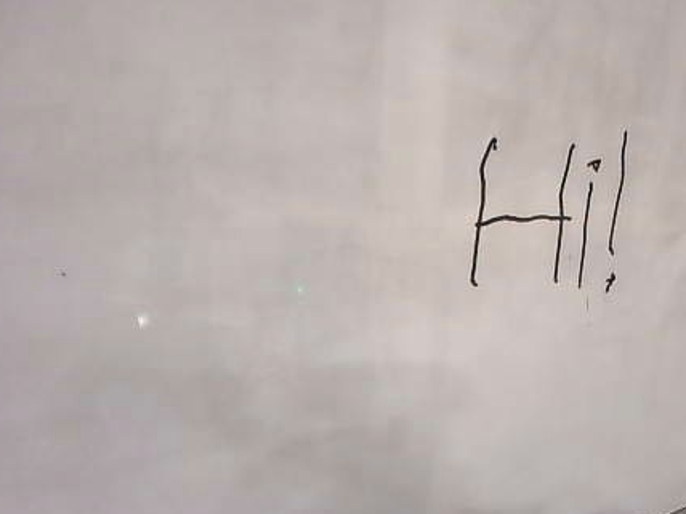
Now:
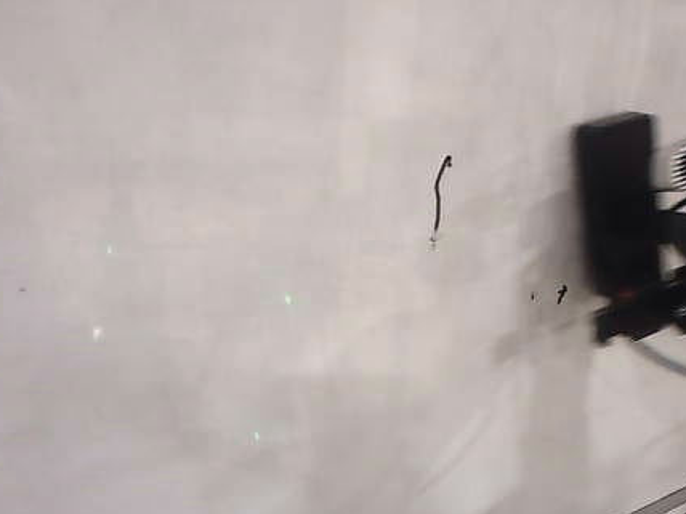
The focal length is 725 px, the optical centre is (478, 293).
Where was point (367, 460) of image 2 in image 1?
[409, 451]
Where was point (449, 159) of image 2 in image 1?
[494, 142]
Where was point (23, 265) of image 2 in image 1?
[64, 246]
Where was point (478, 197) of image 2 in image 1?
[523, 182]
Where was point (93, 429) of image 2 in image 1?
[135, 415]
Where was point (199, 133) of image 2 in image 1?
[240, 113]
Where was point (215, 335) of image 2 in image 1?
[257, 320]
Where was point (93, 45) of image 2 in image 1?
[134, 21]
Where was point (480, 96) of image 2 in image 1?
[526, 76]
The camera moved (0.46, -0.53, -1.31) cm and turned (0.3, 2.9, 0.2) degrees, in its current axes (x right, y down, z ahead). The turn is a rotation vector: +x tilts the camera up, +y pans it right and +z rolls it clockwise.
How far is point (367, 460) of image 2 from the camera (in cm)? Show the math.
Match in image 1: (409, 451)
Lens distortion: small
Without the rotation = (409, 451) rotated by (-0.3, -2.9, -0.2) degrees = (372, 456)
Parallax in x = 372 - 367 = 5 px, too small to triangulate
Estimated depth ~ 44.9 cm
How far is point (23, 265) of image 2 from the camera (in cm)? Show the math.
Match in image 1: (64, 246)
Lens distortion: small
Without the rotation = (64, 246) rotated by (-0.3, -2.9, -0.2) degrees = (14, 250)
Parallax in y = 250 - 265 = -15 px
Pixels from centre = 250 - 293 = -43 px
Depth = (focal length * move down - pixels from centre * move ahead) / parallax = (725 * (-0.53) - (-43) * (-1.31)) / (-15) = (-384.25 - 56.33) / (-15) = -440.58 / (-15) = 29.4 cm
